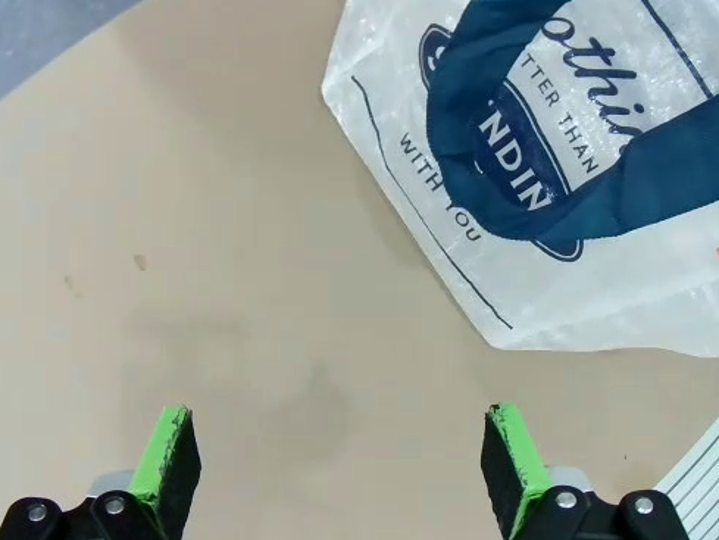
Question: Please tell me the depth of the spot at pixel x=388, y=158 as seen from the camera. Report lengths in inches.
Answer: Roughly 14.1 in.

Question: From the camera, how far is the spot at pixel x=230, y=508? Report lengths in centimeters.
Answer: Roughly 35.9 cm.

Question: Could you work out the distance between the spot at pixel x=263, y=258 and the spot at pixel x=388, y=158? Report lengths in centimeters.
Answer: Roughly 11.2 cm.

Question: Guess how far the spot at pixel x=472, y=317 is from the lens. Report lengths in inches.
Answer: Roughly 15.2 in.

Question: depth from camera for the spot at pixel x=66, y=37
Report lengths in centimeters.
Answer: Roughly 112.4 cm.

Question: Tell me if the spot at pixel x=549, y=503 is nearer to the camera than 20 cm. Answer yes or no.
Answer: Yes.

